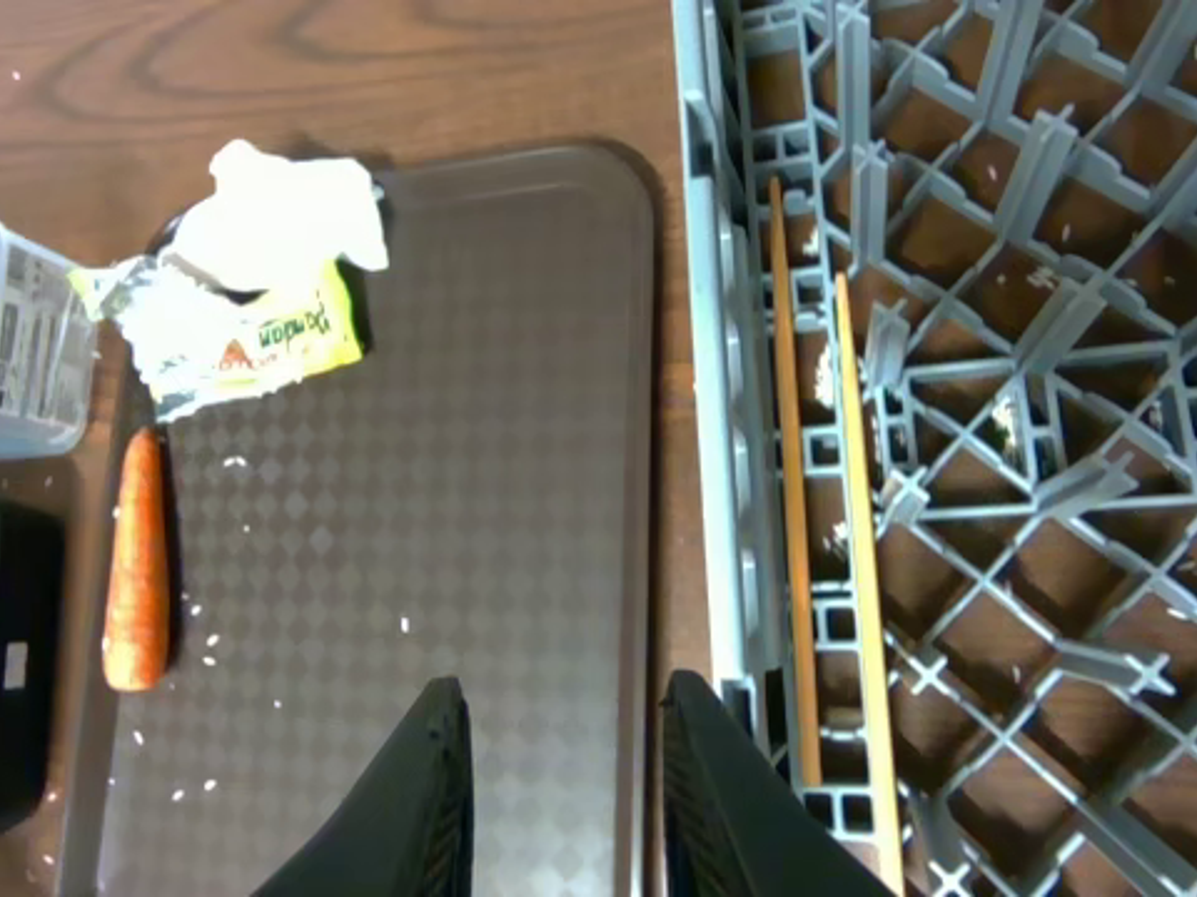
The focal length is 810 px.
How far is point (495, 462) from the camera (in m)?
0.376
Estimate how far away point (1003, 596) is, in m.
0.283
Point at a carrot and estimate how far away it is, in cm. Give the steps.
Position in the image: (138, 584)
Edge pixels: (135, 434), (135, 691)
Apparent size = 691 - 434 = 257 px
Real size ≈ 13.3 cm
Depth = focal length * real size / apparent size = 810 * 13.3 / 257 = 41.9 cm
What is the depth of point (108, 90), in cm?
51.6
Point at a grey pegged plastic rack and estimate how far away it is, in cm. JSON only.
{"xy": [1135, 372], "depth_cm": 29.2}
